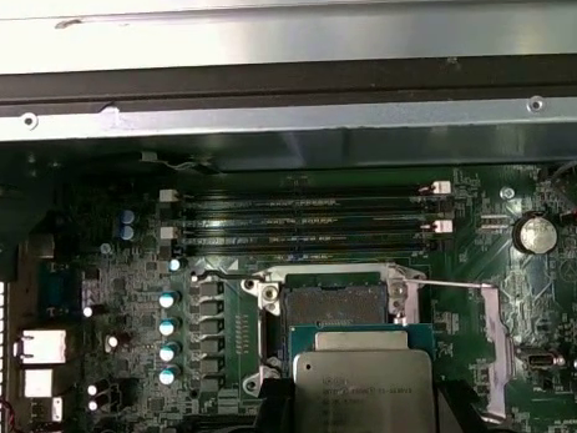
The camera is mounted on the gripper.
Depth reading at pixel x=343, y=16 (centimetres)?
=> 30.5 centimeters
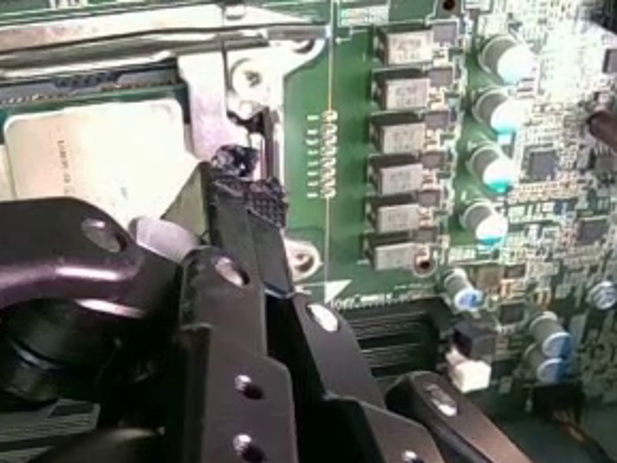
Depth reading at pixel x=517, y=43 (centimetres)?
=> 19.2 centimeters
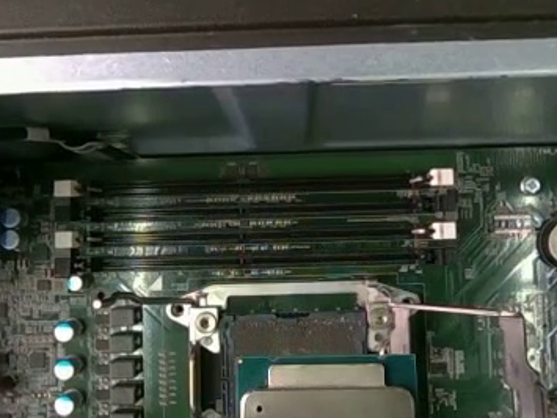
Depth reading at pixel x=32, y=102 (centimetres)?
=> 18.1 centimeters
